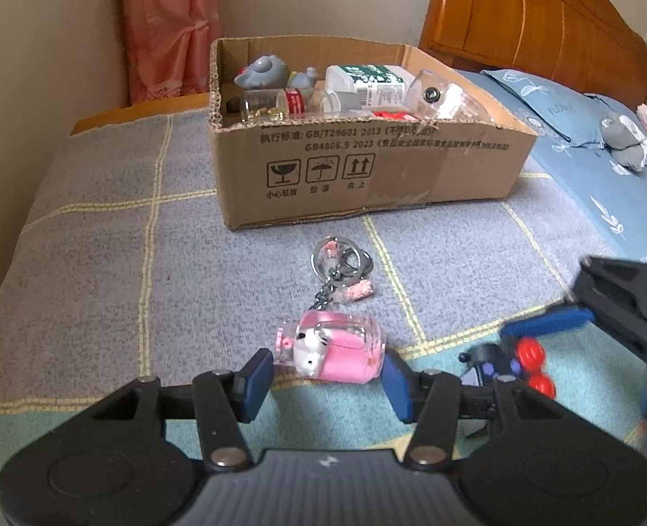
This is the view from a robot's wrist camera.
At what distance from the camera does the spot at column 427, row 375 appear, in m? around 0.109 m
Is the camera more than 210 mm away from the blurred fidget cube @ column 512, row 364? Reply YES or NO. NO
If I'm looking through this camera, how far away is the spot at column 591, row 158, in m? around 0.720 m
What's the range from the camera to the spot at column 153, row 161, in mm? around 265 mm
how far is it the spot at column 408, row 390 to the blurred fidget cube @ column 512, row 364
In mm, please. around 85 mm
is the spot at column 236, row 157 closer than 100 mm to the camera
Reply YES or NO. NO
